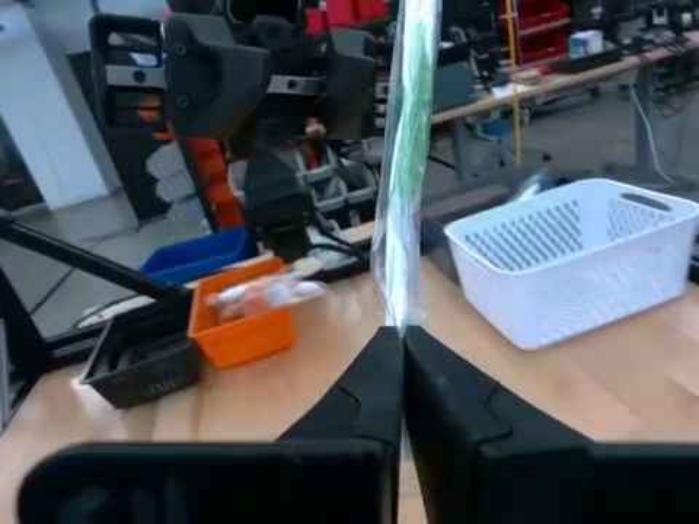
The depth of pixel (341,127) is 0.27m.
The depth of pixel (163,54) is 0.24m.
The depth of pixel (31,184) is 4.55m.
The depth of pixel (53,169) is 4.54m.
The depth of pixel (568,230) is 0.53m.
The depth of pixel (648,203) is 0.45m.
